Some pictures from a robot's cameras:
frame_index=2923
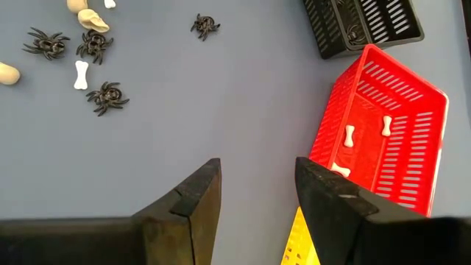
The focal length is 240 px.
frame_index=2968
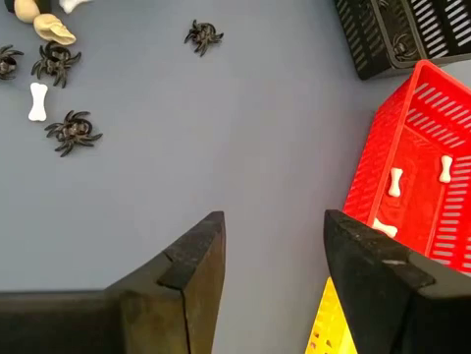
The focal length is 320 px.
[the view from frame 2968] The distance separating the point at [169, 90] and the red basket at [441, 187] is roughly 10 inches.
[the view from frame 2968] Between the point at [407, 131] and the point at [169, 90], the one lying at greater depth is the point at [407, 131].
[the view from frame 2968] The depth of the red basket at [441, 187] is 11 inches.
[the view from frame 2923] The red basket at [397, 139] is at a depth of 11 inches.
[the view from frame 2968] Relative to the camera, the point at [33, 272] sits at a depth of 8 inches.
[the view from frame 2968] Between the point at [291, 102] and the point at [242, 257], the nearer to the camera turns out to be the point at [242, 257].
